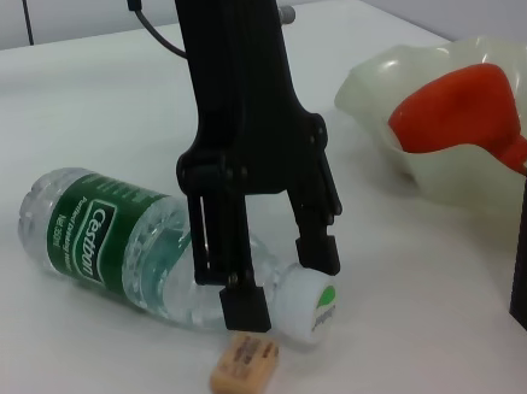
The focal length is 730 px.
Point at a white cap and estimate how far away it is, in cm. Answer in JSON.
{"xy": [314, 305], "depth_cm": 33.0}
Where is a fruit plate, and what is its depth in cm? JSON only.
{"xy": [468, 178], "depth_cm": 43.1}
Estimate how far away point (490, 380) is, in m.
0.332
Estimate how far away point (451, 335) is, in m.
0.360
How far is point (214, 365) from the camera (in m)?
0.352
